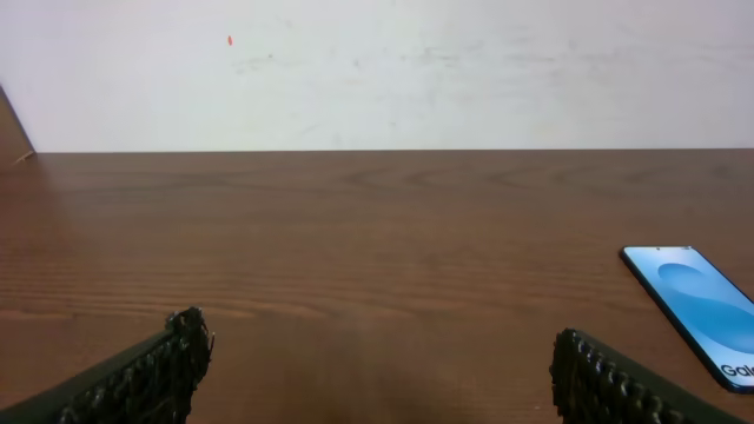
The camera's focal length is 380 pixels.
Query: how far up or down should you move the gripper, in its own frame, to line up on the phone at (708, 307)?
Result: down: 0.138 meters
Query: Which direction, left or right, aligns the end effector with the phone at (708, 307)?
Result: right
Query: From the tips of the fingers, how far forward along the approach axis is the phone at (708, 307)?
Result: 0.178 meters
